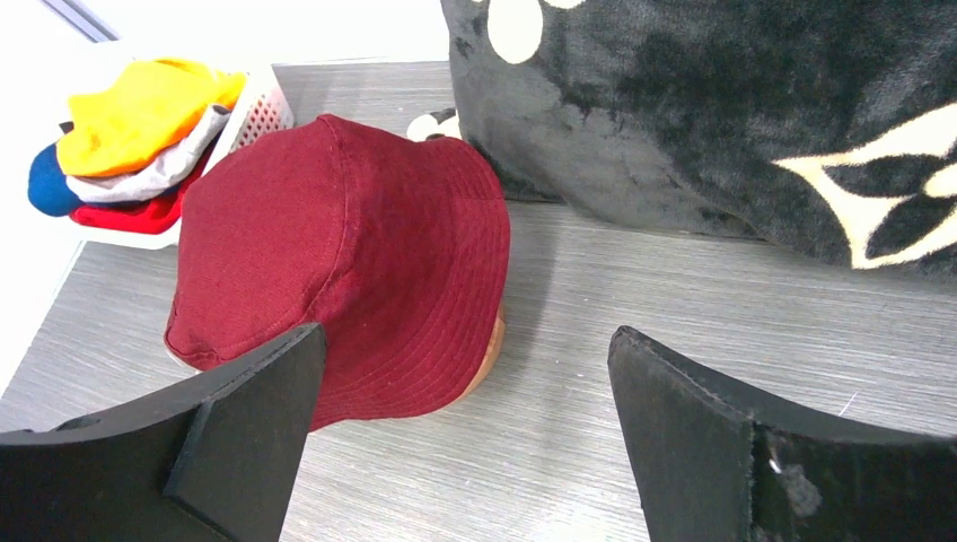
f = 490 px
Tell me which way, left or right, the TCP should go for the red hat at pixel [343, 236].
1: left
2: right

1

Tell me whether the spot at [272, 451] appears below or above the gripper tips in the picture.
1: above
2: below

2

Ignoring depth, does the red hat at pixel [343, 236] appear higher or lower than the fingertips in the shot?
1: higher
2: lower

1

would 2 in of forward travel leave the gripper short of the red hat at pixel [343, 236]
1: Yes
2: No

1

